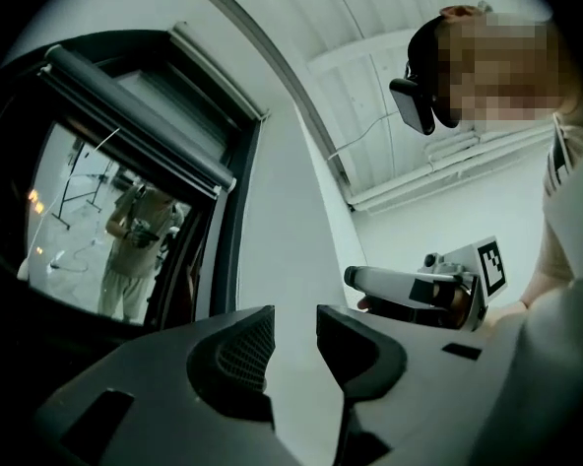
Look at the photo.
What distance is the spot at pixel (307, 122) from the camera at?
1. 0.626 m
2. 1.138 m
2.
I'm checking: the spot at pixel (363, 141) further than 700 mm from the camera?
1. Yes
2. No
1.
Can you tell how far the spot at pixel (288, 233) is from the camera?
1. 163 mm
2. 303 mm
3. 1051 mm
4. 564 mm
2.
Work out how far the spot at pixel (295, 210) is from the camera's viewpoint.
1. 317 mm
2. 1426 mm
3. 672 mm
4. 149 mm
1.
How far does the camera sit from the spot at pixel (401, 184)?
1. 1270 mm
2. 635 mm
1.
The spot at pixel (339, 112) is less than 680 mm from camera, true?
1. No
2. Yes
1.
